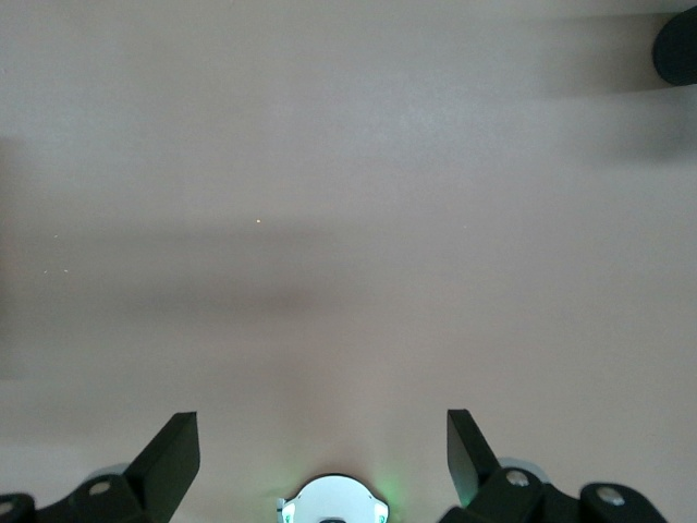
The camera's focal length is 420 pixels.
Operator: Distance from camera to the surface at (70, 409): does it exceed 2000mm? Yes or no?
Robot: No.
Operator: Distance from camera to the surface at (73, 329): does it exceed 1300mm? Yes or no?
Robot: No.
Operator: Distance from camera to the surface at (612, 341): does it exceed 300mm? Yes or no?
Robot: Yes.
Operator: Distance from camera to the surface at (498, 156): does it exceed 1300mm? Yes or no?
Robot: No.
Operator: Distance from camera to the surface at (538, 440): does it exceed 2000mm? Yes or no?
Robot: No.
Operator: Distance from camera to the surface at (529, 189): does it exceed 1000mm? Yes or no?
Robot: No.
